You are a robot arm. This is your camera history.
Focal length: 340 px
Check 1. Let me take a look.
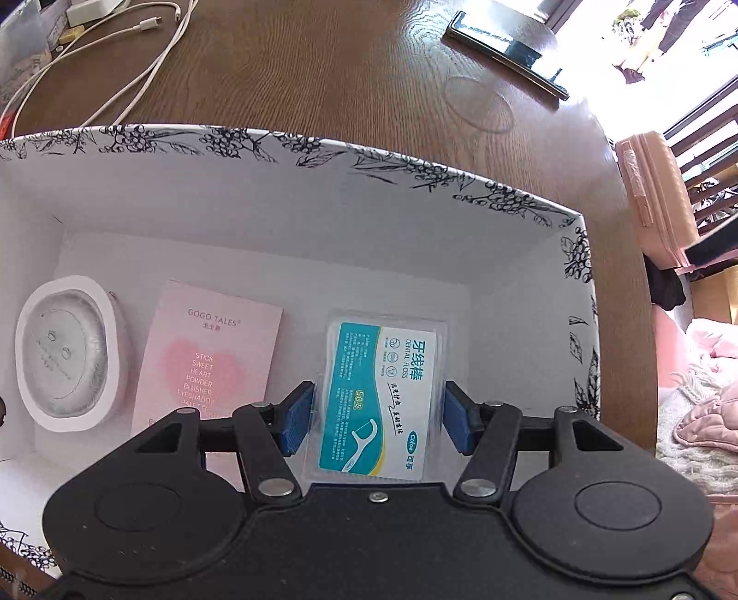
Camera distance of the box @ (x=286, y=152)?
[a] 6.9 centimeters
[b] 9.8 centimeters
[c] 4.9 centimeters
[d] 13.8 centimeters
b
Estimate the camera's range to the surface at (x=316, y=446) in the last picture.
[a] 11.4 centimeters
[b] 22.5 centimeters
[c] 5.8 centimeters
a
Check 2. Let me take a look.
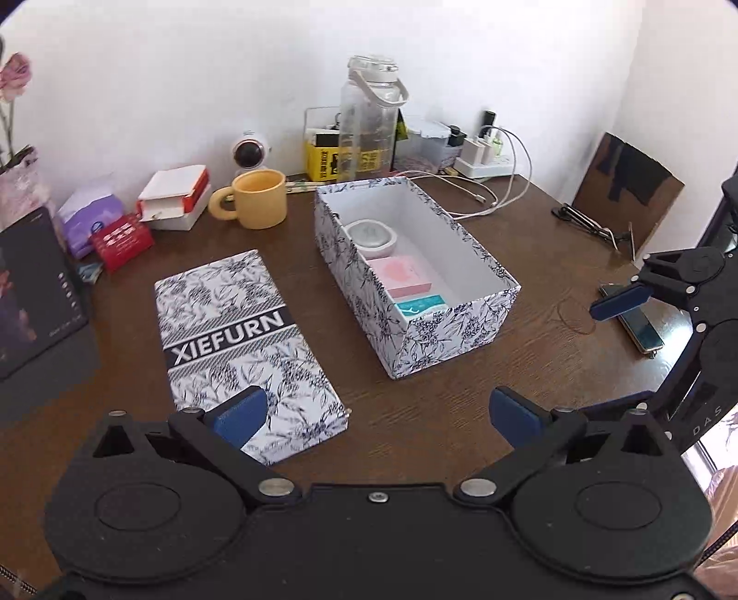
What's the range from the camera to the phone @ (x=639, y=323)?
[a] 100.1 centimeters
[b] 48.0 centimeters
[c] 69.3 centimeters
b
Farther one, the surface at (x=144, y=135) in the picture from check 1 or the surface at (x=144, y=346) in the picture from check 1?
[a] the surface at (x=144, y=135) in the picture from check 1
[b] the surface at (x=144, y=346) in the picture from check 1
b
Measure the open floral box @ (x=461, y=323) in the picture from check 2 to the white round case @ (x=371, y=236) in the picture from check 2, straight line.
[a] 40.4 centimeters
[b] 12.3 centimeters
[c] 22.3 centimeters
c
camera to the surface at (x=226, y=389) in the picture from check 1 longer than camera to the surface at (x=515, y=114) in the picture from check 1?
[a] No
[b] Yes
a
